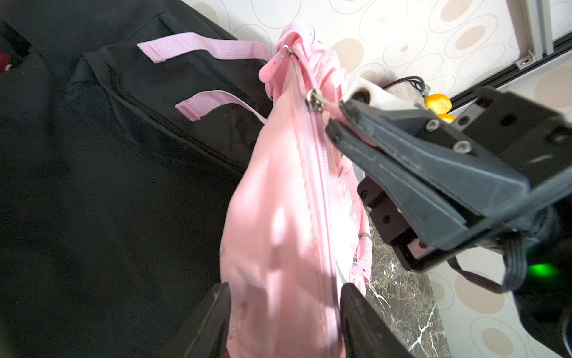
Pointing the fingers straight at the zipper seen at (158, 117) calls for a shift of fourteen centimetres to the left and five centimetres up.
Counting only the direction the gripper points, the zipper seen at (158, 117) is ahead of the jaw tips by sixteen centimetres.
